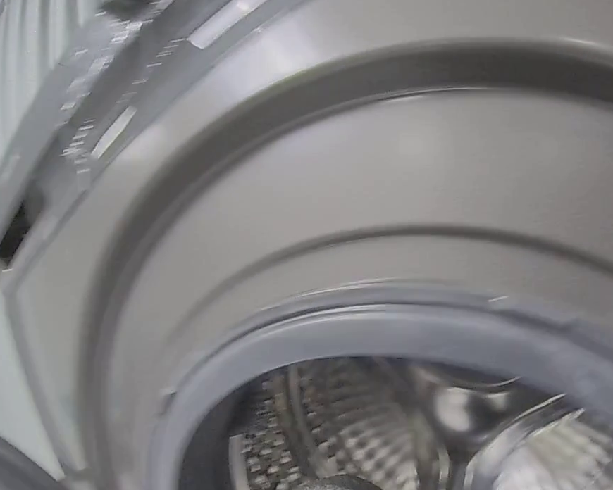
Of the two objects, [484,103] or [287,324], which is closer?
[484,103]

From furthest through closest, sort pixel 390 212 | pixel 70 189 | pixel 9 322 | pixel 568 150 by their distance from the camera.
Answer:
1. pixel 9 322
2. pixel 70 189
3. pixel 390 212
4. pixel 568 150

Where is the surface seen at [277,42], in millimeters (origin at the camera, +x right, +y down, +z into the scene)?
(-11, -72, 127)

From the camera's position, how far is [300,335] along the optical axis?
129 mm

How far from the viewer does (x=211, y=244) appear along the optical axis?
15.8 centimetres

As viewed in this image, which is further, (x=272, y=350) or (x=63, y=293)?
(x=63, y=293)

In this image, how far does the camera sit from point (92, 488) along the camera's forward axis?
0.747 feet

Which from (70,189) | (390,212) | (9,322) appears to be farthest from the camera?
(9,322)

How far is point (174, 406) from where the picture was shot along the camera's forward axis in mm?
166

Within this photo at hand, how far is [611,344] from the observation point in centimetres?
8.2

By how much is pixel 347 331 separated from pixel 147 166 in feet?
0.375

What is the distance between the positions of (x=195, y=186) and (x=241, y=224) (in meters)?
0.028

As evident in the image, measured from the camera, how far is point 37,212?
227 mm

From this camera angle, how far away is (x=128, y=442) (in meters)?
0.205

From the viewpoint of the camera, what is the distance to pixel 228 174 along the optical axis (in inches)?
5.90

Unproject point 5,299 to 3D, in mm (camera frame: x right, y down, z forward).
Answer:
(-276, 33, 283)

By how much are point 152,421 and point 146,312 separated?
64mm

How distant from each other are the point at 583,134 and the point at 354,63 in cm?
7.1

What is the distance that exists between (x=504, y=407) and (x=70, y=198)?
1.408 ft

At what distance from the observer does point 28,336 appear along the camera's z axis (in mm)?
257

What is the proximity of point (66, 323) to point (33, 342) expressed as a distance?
0.077 m

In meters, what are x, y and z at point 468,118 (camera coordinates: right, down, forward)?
(0.047, -0.039, 0.104)

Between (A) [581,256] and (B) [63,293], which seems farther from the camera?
(B) [63,293]
